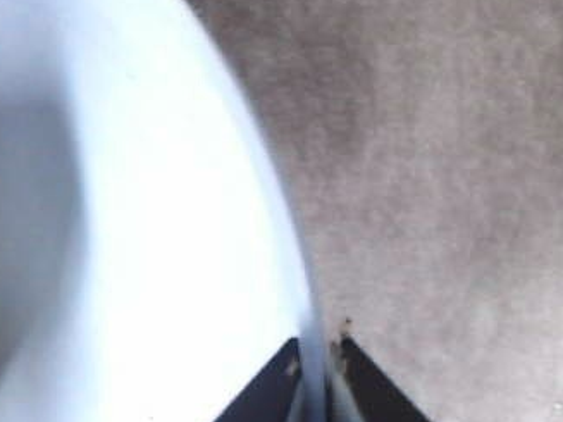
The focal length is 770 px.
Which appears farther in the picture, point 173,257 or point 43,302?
point 43,302

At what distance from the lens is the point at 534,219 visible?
0.667ft

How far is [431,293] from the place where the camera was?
0.720ft

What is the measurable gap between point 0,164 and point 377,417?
118mm

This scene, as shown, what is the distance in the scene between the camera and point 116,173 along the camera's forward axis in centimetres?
16.6

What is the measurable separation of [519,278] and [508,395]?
0.107 feet

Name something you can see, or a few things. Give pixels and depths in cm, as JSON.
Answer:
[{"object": "plate", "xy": [255, 159], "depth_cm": 11.6}]

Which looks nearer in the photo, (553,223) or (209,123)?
(209,123)

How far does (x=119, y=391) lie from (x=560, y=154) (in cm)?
12.4

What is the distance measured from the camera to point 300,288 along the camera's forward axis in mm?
116

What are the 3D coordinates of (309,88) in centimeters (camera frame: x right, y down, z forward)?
(0.8, -3.7, 23.4)

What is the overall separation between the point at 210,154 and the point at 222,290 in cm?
2.7

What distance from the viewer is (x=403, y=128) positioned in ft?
0.720

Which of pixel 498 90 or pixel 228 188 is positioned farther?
pixel 498 90

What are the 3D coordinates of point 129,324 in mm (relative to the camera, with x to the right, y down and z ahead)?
(-33, 25, 170)

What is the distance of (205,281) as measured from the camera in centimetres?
15.7

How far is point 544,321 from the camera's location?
0.669 ft

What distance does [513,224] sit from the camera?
20.6 cm
